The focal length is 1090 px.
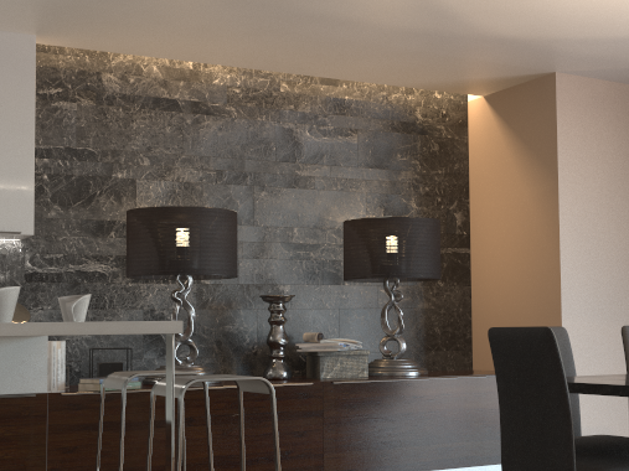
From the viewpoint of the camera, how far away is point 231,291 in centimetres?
652

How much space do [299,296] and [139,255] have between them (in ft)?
3.98

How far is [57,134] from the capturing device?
20.3 ft

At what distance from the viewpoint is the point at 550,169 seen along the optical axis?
6497mm

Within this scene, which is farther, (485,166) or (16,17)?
(485,166)

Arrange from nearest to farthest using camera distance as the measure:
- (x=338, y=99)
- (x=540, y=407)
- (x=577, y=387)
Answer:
1. (x=540, y=407)
2. (x=577, y=387)
3. (x=338, y=99)

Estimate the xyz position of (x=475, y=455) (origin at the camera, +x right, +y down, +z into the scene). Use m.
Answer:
(0.94, 1.29, 6.32)

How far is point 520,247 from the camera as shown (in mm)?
6748

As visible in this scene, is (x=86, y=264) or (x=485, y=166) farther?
(x=485, y=166)

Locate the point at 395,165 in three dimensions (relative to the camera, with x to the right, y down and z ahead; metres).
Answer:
(0.53, -0.45, 7.07)

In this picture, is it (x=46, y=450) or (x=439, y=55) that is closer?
(x=46, y=450)

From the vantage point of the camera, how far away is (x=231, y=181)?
6.58 meters

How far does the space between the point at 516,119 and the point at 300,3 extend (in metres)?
2.15

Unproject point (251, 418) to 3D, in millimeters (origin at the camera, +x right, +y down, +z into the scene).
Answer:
(-325, 956, 5760)

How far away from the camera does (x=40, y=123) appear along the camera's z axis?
6.14 m

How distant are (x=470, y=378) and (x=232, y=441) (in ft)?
4.93

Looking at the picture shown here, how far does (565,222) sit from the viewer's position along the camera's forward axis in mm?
6421

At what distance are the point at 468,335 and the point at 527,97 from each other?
163 centimetres

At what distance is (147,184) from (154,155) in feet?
0.56

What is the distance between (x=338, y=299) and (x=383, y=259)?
60 cm

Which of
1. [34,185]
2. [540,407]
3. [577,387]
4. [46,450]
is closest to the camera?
[540,407]

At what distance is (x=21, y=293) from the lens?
602cm

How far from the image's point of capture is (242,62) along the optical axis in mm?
6341
